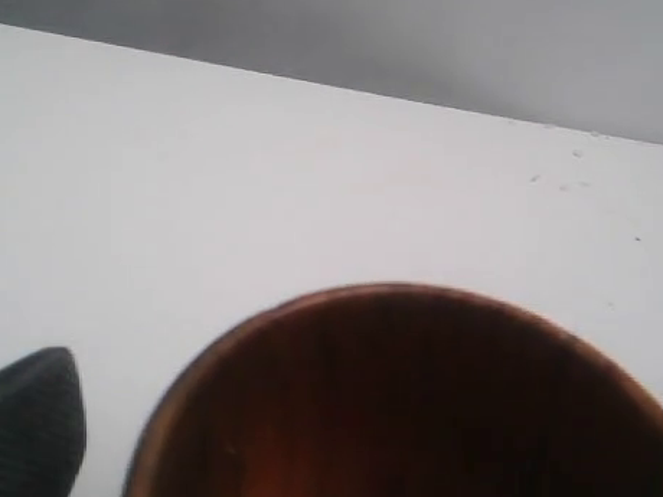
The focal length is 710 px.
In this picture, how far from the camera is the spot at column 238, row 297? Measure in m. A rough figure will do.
It's about 0.22 meters away.

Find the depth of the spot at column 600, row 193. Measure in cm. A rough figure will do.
I'd say 29 centimeters.

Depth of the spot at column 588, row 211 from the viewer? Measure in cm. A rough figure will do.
Around 28 centimeters.

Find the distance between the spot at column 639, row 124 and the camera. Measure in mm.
Approximately 349 millimeters.

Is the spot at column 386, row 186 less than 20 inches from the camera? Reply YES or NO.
YES

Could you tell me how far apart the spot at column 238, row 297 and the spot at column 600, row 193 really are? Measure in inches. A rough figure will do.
approx 6 inches

